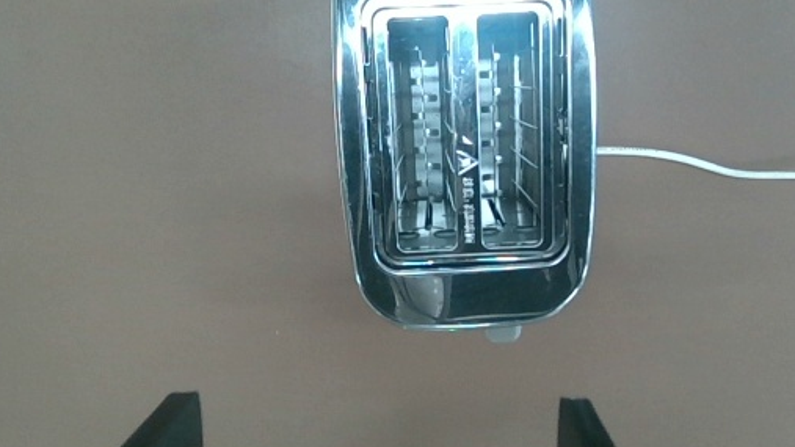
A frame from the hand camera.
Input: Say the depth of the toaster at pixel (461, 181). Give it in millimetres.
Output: ~370 mm
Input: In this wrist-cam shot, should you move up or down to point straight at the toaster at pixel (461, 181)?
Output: Up
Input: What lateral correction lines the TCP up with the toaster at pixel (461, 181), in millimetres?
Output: Right 35 mm
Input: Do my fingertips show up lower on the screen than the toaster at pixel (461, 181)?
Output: Yes
